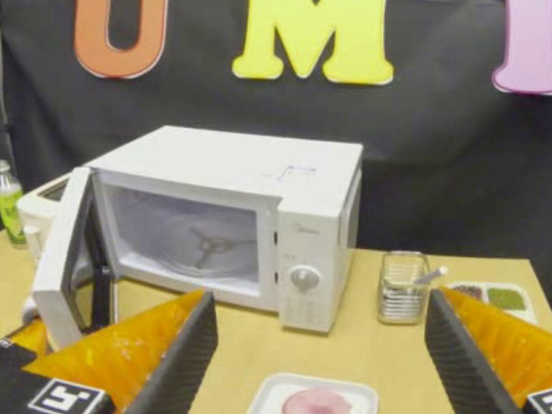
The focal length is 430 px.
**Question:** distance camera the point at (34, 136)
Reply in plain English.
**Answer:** The camera is 1096 mm from the point at (34, 136).

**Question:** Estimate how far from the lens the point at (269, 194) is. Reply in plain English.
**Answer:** The depth is 547 mm.

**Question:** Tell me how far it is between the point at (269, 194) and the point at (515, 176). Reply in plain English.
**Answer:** Somewhere around 605 mm.

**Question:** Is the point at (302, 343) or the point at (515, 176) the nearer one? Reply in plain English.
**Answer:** The point at (302, 343), I think.

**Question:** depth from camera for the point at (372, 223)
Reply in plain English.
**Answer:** 956 mm.

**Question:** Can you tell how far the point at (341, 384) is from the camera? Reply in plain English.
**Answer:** The point at (341, 384) sits about 517 mm away.

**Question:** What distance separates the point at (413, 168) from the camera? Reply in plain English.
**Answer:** The camera is 882 mm from the point at (413, 168).

